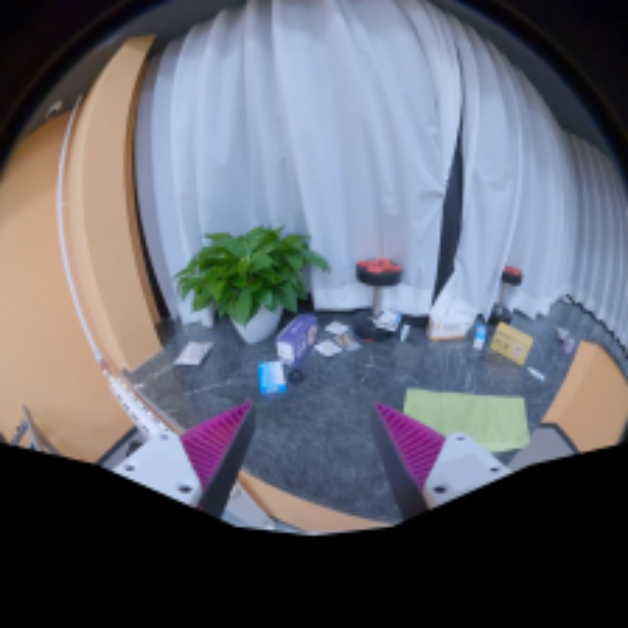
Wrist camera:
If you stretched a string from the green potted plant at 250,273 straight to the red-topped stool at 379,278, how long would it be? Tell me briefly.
Roughly 397 mm in a straight line.

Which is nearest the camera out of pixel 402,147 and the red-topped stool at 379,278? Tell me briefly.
That would be pixel 402,147.

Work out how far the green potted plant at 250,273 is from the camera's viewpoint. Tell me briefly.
Maybe 661 mm.

